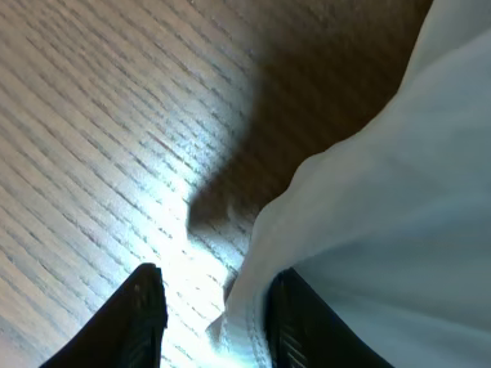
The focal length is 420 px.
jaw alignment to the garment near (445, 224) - 5.2 centimetres right; 1.4 centimetres up.
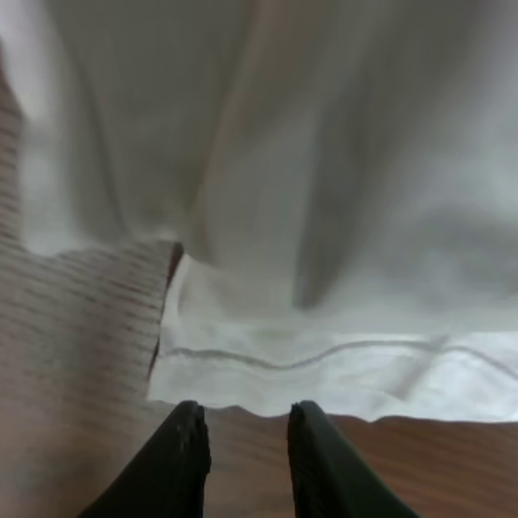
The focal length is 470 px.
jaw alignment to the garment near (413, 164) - 4.6 centimetres right; 4.0 centimetres up.
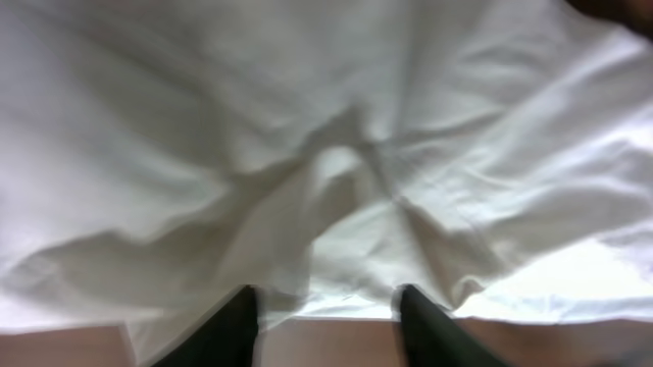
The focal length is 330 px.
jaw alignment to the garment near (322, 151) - 0.1 centimetres left; 3.3 centimetres up.
